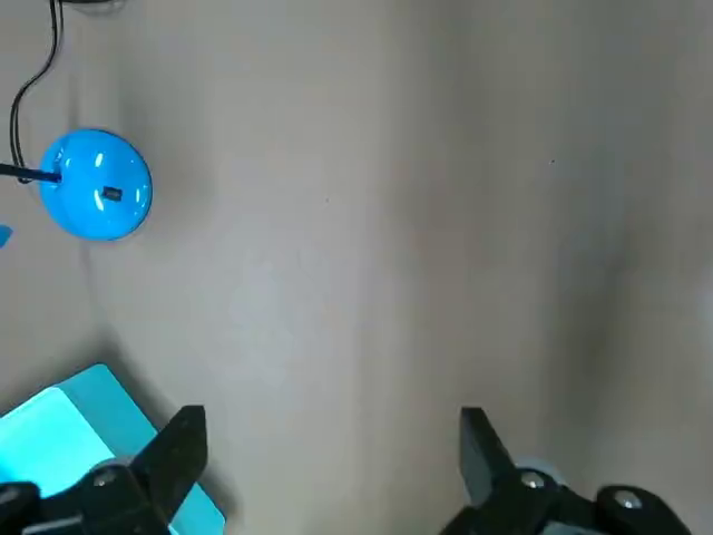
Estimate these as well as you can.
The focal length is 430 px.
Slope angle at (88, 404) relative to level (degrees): 89
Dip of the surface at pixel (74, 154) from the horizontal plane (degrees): 11
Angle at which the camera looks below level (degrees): 81
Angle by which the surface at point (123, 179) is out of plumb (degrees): 69
